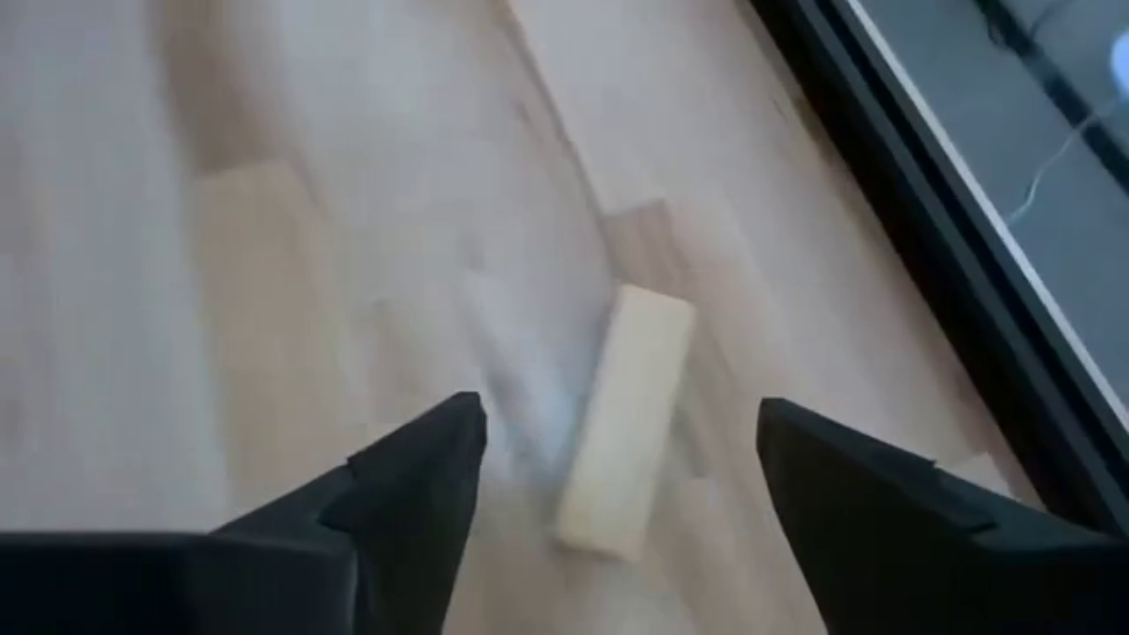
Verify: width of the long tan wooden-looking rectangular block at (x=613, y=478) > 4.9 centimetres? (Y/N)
N
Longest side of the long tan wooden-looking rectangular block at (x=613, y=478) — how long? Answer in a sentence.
It measures roughly 7.6 centimetres.
